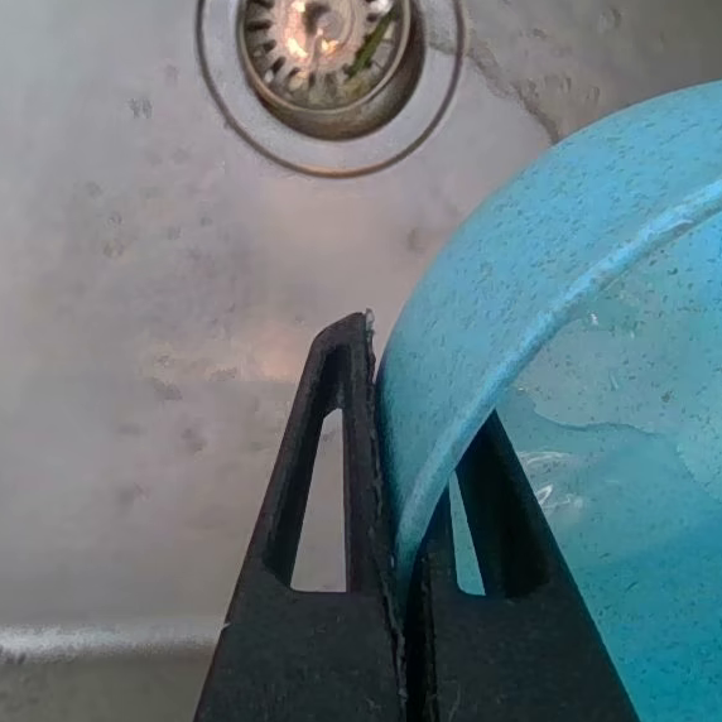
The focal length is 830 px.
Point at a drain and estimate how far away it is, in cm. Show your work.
Pixel: (326, 28)
Edge pixels: (240, 45), (412, 20)
Apparent size = √((412 − 240)² + (45 − 20)²) = 174 px
Real size ≈ 7.7 cm
Distance = focal length × real size ÷ apparent size = 830 × 7.7 ÷ 174 = 36.7 cm
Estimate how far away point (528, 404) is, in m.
0.172
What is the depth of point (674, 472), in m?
0.178
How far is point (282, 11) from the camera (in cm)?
34.3
